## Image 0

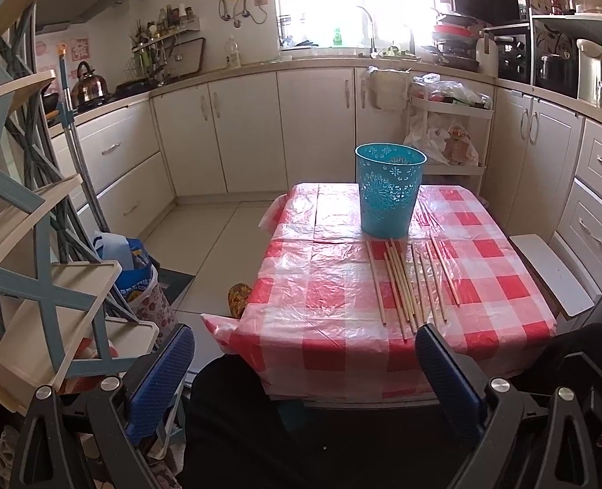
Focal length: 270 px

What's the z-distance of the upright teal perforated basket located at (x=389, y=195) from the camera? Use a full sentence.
The upright teal perforated basket located at (x=389, y=195) has a depth from the camera of 0.453 m.

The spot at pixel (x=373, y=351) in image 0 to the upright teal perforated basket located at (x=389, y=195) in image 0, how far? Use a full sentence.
The segment joining the spot at pixel (x=373, y=351) in image 0 and the upright teal perforated basket located at (x=389, y=195) in image 0 has a length of 0.265 m.

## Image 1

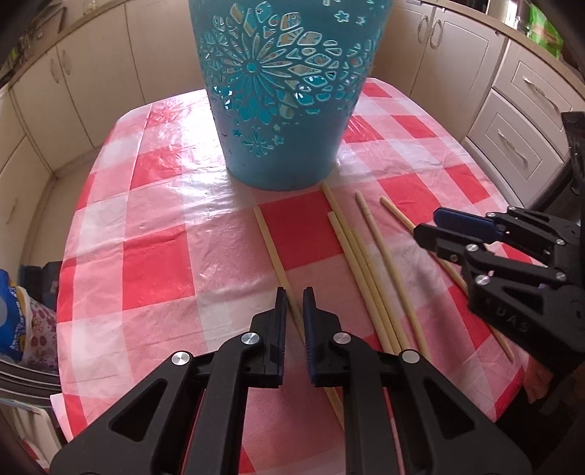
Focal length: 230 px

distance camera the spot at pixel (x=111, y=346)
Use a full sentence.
As far as I can tell, the spot at pixel (x=111, y=346) is 0.097 m from the camera.

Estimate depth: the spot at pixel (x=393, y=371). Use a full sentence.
From the lens, the spot at pixel (x=393, y=371) is about 0.061 m away.

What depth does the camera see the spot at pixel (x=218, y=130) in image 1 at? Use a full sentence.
The distance between the lens and the spot at pixel (x=218, y=130) in image 1 is 0.145 m.

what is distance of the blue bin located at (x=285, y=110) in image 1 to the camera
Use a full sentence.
Relative to the camera, the blue bin located at (x=285, y=110) in image 1 sits at a depth of 0.110 m.

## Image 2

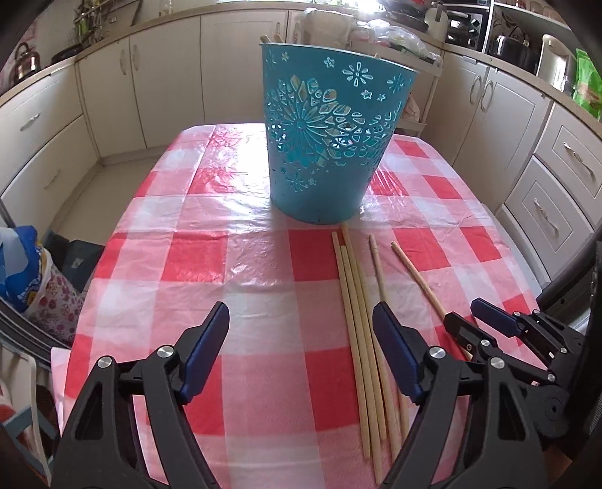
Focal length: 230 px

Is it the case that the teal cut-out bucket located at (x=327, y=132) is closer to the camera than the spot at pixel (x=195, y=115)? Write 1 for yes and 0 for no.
1

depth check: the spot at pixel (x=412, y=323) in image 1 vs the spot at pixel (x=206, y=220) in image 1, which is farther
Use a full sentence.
Of the spot at pixel (x=412, y=323) in image 1 and the spot at pixel (x=206, y=220) in image 1, the one sitting further away is the spot at pixel (x=206, y=220) in image 1.

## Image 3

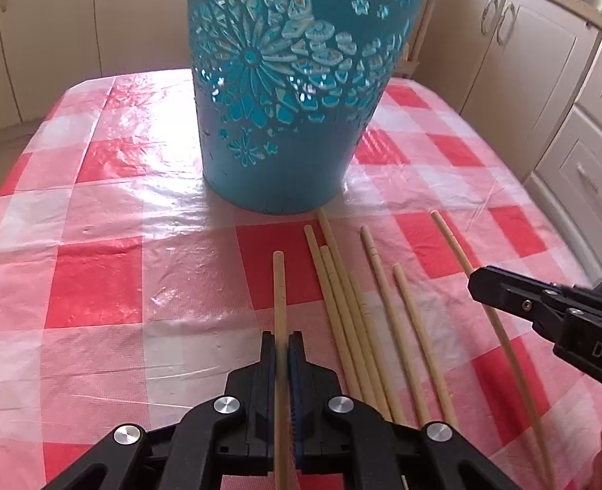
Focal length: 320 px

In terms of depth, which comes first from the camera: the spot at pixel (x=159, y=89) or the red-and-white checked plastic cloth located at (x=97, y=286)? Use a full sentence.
Looking at the spot at pixel (x=159, y=89) and the red-and-white checked plastic cloth located at (x=97, y=286), what sits nearer the lens is the red-and-white checked plastic cloth located at (x=97, y=286).

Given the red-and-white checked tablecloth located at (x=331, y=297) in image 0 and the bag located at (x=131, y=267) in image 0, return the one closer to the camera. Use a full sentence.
Comparing the red-and-white checked tablecloth located at (x=331, y=297) in image 0 and the bag located at (x=131, y=267) in image 0, the smaller distance from the camera belongs to the red-and-white checked tablecloth.

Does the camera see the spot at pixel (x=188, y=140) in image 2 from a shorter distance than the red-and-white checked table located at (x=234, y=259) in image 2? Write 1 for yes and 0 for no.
0

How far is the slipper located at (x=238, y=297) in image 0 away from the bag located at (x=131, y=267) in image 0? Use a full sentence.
The Euclidean distance from the slipper located at (x=238, y=297) in image 0 to the bag located at (x=131, y=267) in image 0 measures 0.363 m.

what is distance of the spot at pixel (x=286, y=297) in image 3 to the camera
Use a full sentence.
From where the picture was taken, the spot at pixel (x=286, y=297) in image 3 is about 0.164 m away.

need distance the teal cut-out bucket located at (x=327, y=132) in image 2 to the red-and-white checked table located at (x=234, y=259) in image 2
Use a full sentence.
The 3D distance between the teal cut-out bucket located at (x=327, y=132) in image 2 and the red-and-white checked table located at (x=234, y=259) in image 2 comes to 0.125 m.

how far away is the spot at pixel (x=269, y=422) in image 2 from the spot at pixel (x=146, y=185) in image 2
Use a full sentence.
The distance of the spot at pixel (x=146, y=185) in image 2 from the spot at pixel (x=269, y=422) in image 2 is about 0.282 m.

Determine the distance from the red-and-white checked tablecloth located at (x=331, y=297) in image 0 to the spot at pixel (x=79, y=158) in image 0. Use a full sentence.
Going straight from the red-and-white checked tablecloth located at (x=331, y=297) in image 0 to the spot at pixel (x=79, y=158) in image 0 covers 0.817 m.

